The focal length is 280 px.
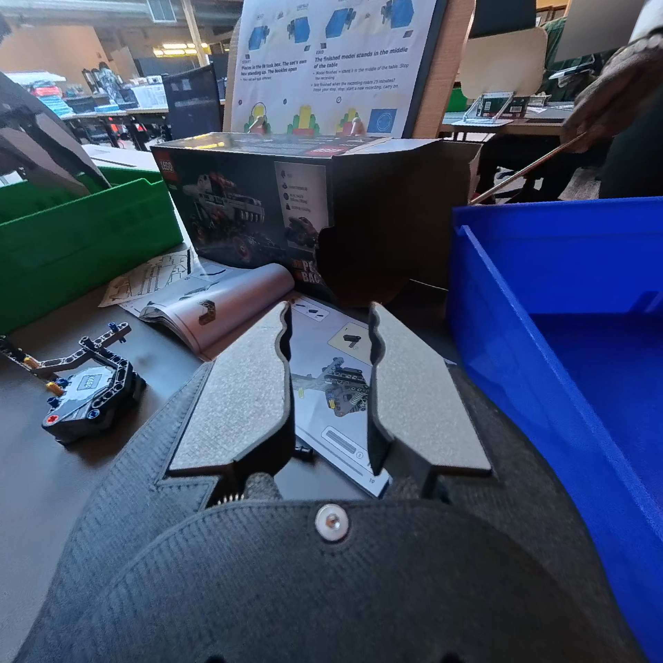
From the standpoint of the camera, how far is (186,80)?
1428 millimetres

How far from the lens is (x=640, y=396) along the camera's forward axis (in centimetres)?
19.9

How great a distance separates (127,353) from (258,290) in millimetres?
142

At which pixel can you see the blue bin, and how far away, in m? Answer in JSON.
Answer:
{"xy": [502, 297], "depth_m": 0.142}

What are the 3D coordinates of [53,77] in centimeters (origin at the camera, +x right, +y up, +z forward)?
(-414.8, 378.8, 414.8)

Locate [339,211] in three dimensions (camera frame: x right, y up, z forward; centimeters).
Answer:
(0.7, 10.3, 23.9)

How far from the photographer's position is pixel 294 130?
1.228 ft

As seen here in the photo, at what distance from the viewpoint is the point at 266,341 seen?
10.4cm

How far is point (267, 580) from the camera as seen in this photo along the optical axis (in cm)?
4.3

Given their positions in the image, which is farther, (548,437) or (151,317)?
(151,317)

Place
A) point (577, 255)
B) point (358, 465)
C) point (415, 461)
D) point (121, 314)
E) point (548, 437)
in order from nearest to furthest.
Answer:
point (415, 461)
point (548, 437)
point (358, 465)
point (577, 255)
point (121, 314)

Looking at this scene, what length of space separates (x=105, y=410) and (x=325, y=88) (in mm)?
413

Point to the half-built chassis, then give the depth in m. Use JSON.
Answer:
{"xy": [91, 389], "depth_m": 0.206}

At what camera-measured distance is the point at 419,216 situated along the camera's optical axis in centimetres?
24.0

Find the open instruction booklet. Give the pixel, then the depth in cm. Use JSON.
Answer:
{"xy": [219, 308], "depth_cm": 26.1}

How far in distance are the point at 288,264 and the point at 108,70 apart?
659.9cm

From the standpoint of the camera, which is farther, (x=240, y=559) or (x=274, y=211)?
(x=274, y=211)

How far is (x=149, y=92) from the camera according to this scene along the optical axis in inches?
118.74

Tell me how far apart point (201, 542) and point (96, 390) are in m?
0.219

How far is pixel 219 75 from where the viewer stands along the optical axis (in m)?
3.934
